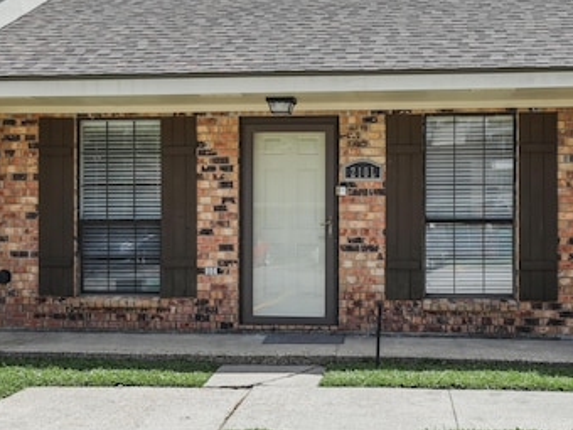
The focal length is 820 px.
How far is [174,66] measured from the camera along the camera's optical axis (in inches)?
326

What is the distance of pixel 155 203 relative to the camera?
940cm

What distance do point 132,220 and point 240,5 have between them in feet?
10.0

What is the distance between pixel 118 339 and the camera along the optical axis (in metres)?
8.81

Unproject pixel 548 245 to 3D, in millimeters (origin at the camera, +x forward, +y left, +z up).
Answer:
(8716, -2820, -327)

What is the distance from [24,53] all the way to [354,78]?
366cm

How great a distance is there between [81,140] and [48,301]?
189 centimetres

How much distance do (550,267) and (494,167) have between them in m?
1.23

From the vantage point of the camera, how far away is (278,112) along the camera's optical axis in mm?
8667

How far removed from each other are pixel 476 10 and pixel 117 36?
13.6 feet

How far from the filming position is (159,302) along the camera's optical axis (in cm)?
931

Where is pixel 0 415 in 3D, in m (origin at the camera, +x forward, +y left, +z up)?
(6.24, 2.17, -1.53)

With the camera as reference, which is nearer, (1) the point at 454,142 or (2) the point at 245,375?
(2) the point at 245,375

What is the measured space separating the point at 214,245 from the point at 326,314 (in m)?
1.47

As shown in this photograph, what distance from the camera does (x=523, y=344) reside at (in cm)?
843

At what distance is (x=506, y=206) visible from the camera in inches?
351

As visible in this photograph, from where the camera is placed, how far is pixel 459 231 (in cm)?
896

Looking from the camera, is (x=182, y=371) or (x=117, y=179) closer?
(x=182, y=371)

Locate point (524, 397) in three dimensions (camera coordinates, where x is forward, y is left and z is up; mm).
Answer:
(6603, -1948, -1486)

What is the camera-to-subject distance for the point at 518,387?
6.87 meters

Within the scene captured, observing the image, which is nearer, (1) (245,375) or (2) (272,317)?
(1) (245,375)
